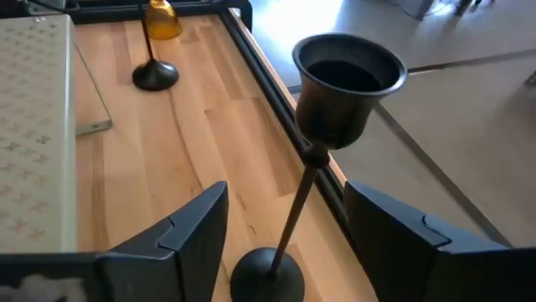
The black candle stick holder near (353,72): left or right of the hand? Right, no doubt.
